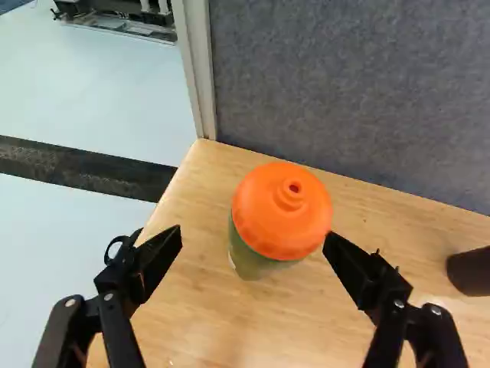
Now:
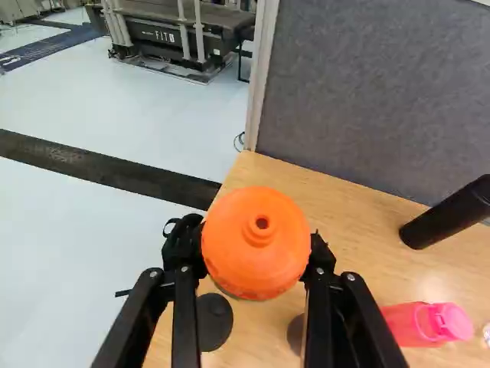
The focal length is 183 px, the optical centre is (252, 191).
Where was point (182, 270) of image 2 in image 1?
on the gripper
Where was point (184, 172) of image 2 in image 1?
[150, 160]
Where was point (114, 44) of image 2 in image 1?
[57, 2]
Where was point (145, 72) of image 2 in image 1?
[98, 33]
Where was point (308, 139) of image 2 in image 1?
[300, 115]
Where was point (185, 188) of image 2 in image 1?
[152, 180]
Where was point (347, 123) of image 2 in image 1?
[375, 81]
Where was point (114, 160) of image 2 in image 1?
[61, 150]
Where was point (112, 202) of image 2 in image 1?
[61, 205]
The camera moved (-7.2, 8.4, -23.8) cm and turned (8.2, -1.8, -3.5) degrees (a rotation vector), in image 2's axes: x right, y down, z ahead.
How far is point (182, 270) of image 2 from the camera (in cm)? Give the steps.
Match in image 1: it moves with the camera, so can't triangulate
Depth ~ 11.9 cm
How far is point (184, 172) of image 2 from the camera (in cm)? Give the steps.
Match in image 1: (150, 160)
Lens distortion: small
Corrected for the turn = (150, 160) rotated by (-8.2, 1.8, 3.5) degrees = (160, 181)
Disparity in x = 160 - 184 = -24 px
Pixels from centre = 160 - 252 = -92 px
Depth = (focal length * move right - pixels from centre * move ahead) / disparity = (183 * (-7.2) - (-92) * (-23.8)) / (-24) = (-1317.6 - 2189.6) / (-24) = -3507.2 / (-24) = 146.1 cm
